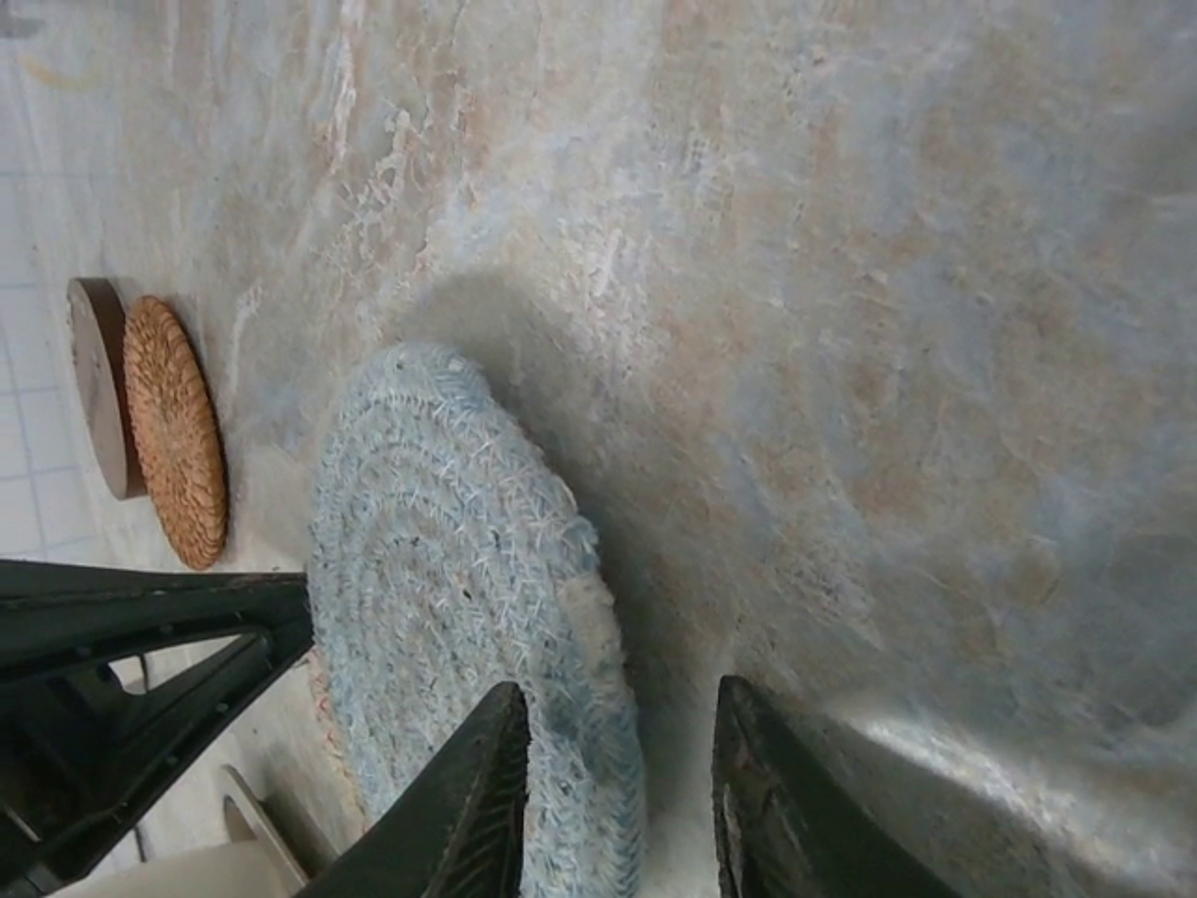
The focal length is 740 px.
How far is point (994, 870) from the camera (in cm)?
7.3
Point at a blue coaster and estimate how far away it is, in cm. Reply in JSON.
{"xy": [459, 599], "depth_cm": 11.7}
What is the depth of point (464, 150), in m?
0.12
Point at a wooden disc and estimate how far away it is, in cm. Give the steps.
Position in the image: (98, 384)
Opposite edges: (92, 278), (117, 499)
Apparent size = sqrt((117 - 92)^2 + (499 - 278)^2) = 222 px
True size: about 11.0 cm
Distance from the camera = focal length * true size / apparent size = 740 * 11.0 / 222 = 36.7 cm
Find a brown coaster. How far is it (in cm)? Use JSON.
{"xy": [173, 431], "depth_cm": 27.7}
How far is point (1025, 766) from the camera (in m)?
0.07
